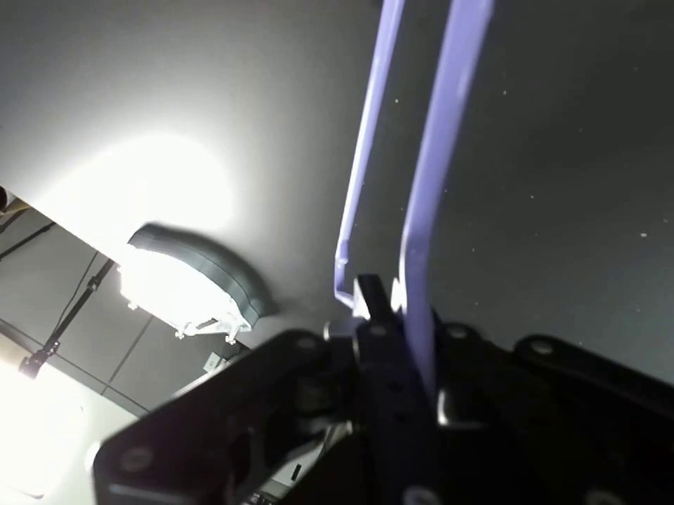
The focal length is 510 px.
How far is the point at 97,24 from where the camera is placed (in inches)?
13.00

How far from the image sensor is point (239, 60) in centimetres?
30.8

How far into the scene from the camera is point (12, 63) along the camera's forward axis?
40.6 centimetres

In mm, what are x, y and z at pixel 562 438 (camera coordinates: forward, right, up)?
(88, 37, -30)

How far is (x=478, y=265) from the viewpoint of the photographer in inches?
15.02

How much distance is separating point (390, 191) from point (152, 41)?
183 mm

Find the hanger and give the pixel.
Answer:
(430, 161)

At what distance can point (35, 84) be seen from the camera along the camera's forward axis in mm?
420

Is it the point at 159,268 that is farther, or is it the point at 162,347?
the point at 162,347

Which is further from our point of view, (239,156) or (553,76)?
(239,156)

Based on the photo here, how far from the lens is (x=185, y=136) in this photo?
395 mm

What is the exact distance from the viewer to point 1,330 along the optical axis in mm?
2319

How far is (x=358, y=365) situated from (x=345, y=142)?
23.8 cm

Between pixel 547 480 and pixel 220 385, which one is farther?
pixel 220 385

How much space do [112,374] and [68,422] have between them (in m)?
1.254

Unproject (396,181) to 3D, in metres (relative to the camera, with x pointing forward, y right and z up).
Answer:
(0.341, 0.038, 0.047)

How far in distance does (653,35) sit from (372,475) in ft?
0.705

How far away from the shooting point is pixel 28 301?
239.8 centimetres
